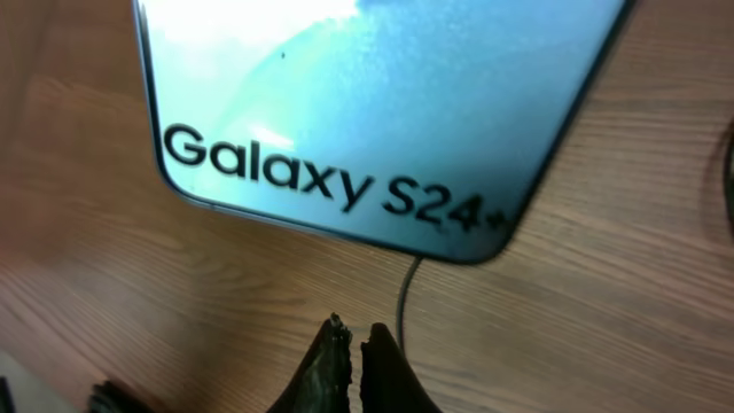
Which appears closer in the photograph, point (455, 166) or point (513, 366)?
point (455, 166)

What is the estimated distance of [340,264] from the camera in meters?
0.386

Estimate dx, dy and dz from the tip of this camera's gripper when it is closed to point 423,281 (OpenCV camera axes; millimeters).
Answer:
(57, 38, 257)

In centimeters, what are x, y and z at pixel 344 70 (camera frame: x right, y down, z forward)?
(-0.3, -2.1, 5.9)

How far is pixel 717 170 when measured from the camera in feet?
0.921

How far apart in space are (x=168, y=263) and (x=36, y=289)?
27.6 centimetres

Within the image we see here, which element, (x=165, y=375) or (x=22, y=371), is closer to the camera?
(x=165, y=375)

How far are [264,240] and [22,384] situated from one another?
47.2 cm

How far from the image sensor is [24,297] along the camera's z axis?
0.576 m

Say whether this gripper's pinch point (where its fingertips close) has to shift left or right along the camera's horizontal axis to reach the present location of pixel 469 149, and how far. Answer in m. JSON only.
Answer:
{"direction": "right", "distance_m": 0.018}

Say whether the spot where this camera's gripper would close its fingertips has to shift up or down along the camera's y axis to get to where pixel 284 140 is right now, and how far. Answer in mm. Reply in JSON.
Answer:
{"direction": "up", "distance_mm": 46}

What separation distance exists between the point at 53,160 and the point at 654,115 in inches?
31.32

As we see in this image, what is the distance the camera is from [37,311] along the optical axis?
0.560 m

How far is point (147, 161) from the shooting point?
1.686 ft

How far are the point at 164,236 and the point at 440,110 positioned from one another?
0.507 metres

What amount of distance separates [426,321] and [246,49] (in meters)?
0.326

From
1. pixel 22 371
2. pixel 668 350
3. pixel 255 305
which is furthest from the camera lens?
pixel 22 371

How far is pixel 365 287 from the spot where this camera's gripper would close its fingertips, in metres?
0.282

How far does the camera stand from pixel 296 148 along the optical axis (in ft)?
0.219

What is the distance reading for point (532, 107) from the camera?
57 millimetres

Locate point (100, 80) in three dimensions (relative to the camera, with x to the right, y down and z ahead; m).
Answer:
(-0.412, -0.194, 0.577)

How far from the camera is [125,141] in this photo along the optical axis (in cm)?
53.6

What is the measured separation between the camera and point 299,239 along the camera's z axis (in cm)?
40.7

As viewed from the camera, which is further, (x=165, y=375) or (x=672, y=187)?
(x=165, y=375)

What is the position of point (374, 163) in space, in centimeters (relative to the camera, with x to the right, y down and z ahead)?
(0.2, -0.7, 6.5)

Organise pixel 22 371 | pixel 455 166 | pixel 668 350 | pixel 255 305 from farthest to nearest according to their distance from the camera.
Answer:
1. pixel 22 371
2. pixel 255 305
3. pixel 668 350
4. pixel 455 166

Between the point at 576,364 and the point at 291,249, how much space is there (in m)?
0.286
